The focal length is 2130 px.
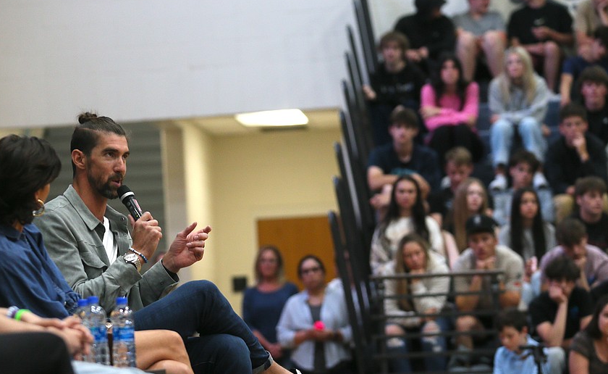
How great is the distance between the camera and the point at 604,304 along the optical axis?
10513 mm

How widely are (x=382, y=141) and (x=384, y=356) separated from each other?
11.3 ft

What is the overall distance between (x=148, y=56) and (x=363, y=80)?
161 cm

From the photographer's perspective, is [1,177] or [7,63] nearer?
[1,177]

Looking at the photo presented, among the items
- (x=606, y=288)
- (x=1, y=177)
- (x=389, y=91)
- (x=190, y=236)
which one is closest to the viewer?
(x=1, y=177)

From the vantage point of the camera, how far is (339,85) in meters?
15.2

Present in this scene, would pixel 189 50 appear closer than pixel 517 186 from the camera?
No

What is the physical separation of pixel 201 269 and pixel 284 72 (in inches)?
148

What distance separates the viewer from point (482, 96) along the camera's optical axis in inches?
590

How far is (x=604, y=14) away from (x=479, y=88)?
101 cm

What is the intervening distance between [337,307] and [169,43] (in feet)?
10.7

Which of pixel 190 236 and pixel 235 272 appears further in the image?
pixel 235 272

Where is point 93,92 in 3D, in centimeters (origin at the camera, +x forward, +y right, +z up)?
(1526, -150, 68)

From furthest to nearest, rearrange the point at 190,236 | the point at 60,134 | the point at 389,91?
1. the point at 60,134
2. the point at 389,91
3. the point at 190,236

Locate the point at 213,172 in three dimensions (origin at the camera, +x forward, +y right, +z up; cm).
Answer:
(2029, -86, 13)

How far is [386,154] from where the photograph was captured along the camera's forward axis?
13.2m

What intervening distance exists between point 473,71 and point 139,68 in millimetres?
2425

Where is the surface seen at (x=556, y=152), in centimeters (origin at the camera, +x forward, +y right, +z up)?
(1310, 155, 21)

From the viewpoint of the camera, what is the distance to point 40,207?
5012mm

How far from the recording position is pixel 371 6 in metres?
15.5

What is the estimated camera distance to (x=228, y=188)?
2038 centimetres

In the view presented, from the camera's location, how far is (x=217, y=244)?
20204 millimetres

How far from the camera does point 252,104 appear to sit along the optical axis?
602 inches
